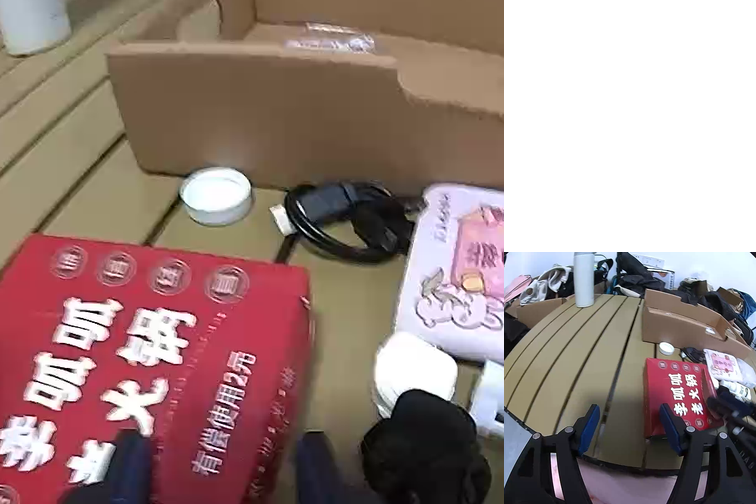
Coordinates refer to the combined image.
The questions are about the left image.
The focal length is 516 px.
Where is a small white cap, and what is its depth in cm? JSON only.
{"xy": [216, 196], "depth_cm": 21.4}
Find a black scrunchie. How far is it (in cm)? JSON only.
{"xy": [427, 473], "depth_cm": 11.7}
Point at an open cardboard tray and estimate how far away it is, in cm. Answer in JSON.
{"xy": [398, 123], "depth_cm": 17.7}
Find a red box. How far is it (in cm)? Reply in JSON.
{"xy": [139, 382], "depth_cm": 13.7}
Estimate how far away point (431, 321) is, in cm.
15.7
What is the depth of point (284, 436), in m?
0.14
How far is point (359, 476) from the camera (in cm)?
14.4
